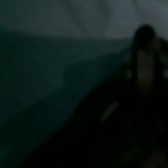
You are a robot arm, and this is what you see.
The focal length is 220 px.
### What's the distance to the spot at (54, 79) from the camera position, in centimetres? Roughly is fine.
Roughly 13 centimetres.

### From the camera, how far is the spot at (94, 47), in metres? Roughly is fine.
The depth is 0.14 metres.

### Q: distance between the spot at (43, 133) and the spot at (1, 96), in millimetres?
28 millimetres

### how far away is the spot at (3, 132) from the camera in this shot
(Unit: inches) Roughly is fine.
The camera is 5 inches from the spot at (3, 132).

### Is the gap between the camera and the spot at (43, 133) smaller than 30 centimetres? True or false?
true

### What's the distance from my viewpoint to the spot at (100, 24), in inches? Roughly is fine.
Approximately 5 inches.

